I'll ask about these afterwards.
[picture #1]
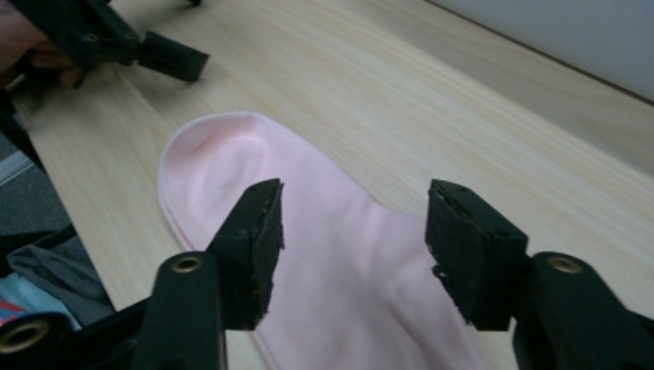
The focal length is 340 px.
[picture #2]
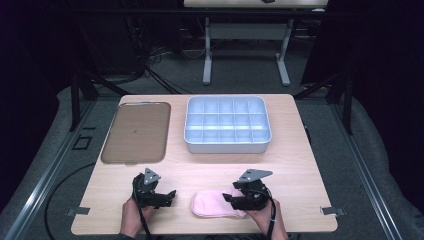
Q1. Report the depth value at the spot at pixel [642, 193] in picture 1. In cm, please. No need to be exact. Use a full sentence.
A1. The scene depth at the spot at pixel [642, 193] in picture 1 is 16 cm.

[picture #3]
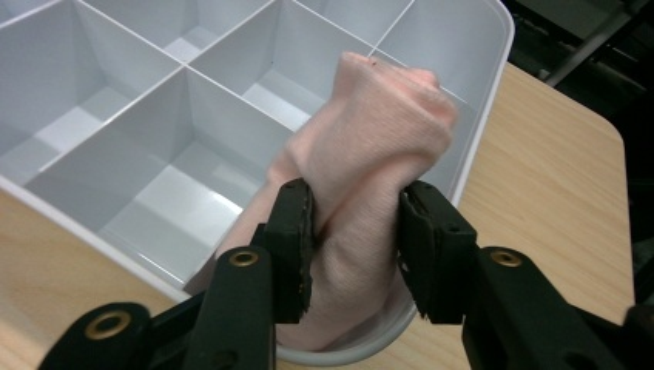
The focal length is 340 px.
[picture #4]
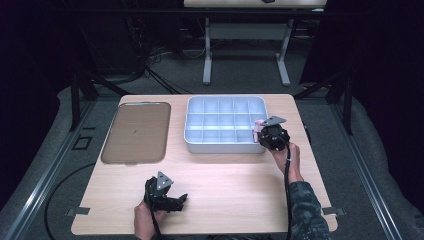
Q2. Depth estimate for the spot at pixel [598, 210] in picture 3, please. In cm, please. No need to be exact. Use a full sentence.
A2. The spot at pixel [598, 210] in picture 3 is at a depth of 25 cm.

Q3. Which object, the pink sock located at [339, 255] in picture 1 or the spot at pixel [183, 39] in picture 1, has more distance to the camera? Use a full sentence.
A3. Of the pink sock located at [339, 255] in picture 1 and the spot at pixel [183, 39] in picture 1, the one farther from the camera is the spot at pixel [183, 39] in picture 1.

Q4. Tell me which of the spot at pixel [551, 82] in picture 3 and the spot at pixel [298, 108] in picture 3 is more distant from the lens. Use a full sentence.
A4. Given the spot at pixel [551, 82] in picture 3 and the spot at pixel [298, 108] in picture 3, the farther one from the lens is the spot at pixel [551, 82] in picture 3.

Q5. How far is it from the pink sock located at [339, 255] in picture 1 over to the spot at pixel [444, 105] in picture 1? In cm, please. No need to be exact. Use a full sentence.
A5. The vector from the pink sock located at [339, 255] in picture 1 to the spot at pixel [444, 105] in picture 1 has a length of 11 cm.

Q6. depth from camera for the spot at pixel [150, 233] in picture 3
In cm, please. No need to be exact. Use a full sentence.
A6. Relative to the camera, the spot at pixel [150, 233] in picture 3 sits at a depth of 16 cm.

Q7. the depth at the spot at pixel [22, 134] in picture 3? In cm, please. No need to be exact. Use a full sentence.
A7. The range from the camera to the spot at pixel [22, 134] in picture 3 is 16 cm.

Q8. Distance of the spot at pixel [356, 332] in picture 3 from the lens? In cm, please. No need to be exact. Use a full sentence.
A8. The spot at pixel [356, 332] in picture 3 is at a depth of 9 cm.

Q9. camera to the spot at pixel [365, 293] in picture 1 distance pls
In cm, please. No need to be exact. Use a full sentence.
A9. The spot at pixel [365, 293] in picture 1 lies at roughly 15 cm from the camera.

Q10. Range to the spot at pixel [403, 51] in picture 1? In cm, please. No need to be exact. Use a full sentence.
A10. The spot at pixel [403, 51] in picture 1 appears at a camera distance of 22 cm.

